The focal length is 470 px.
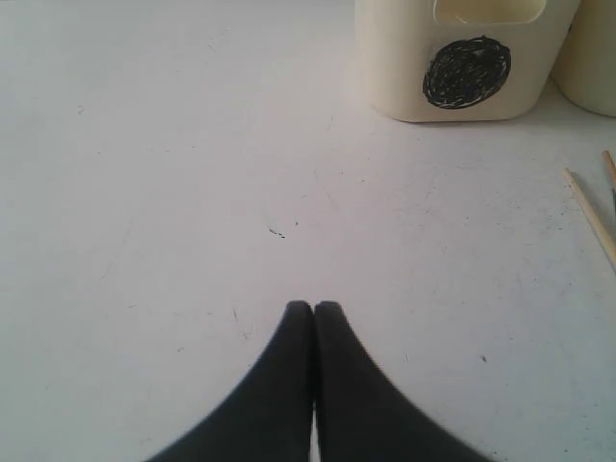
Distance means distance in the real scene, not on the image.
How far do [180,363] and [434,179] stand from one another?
0.734 feet

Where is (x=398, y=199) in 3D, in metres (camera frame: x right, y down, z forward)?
(0.067, -0.007, 0.344)

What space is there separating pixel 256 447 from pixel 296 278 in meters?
0.229

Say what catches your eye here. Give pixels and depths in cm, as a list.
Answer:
- circle bin [467,63]: 37.3 cm

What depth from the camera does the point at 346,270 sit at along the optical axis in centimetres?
29.4

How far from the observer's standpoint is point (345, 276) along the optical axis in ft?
0.954

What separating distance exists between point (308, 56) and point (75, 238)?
0.321 metres

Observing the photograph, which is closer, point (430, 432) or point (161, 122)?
point (430, 432)

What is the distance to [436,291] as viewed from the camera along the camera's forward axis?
0.282 metres

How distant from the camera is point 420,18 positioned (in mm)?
349

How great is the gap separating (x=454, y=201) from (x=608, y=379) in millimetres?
144

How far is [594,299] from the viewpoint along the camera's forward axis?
27.8 cm

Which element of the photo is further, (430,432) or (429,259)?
(429,259)

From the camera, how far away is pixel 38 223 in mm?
327

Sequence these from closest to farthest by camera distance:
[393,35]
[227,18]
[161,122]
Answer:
[393,35], [161,122], [227,18]

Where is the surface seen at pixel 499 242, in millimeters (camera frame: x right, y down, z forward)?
(126, 21, 312)

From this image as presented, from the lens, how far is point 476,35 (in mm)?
358

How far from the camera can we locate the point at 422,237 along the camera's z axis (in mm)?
316
